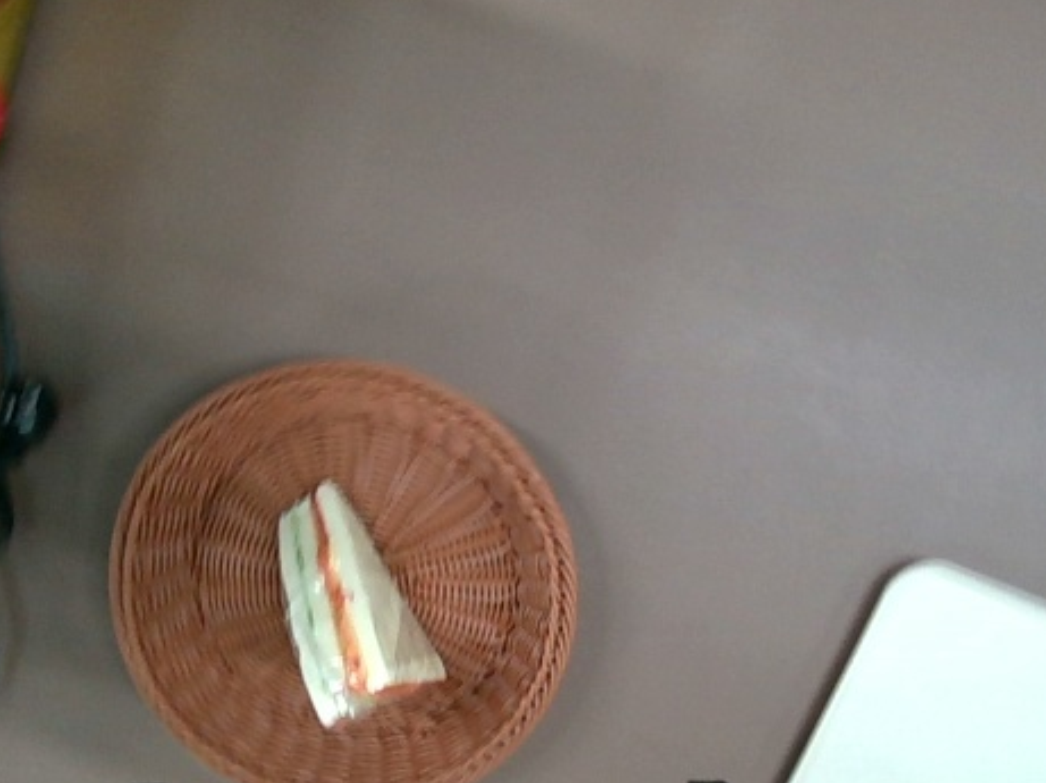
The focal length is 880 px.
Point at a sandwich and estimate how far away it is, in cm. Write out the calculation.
Position in the image: (348, 611)
Opposite edges: (286, 623), (390, 578)
Size in pixels = sqrt((390 - 286)^2 + (623 - 578)^2) = 113 px
Real size: about 6.9 cm
Depth = focal length * real size / size in pixels = 880 * 6.9 / 113 = 53.7 cm
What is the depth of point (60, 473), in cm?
59.3
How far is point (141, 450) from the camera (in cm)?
59.0
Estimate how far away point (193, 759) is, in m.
0.63
